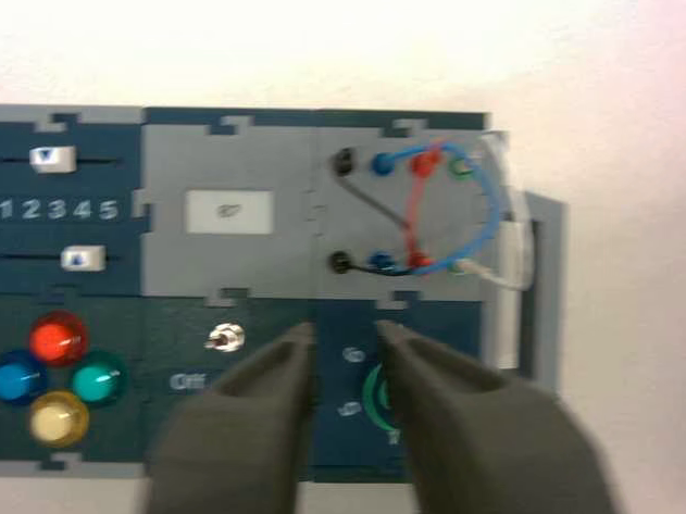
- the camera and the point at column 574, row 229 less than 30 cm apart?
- No
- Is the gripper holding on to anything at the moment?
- Nothing that can be seen
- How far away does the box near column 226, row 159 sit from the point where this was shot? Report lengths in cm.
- 24.5 cm
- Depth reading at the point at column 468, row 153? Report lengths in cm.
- 25.5 cm
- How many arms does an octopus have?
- An octopus has eight arms.
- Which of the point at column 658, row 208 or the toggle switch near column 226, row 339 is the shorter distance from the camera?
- The toggle switch near column 226, row 339
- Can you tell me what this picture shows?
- A gripper with two dark fingers is over a grey, blue and green panel fitted with sliders, coloured buttons, a toggle switch and coloured wires, on a pale surface.
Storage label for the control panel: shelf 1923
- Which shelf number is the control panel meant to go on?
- Shelf 1923
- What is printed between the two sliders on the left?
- The numbers 1 to 5 are printed in a row in a light colour.
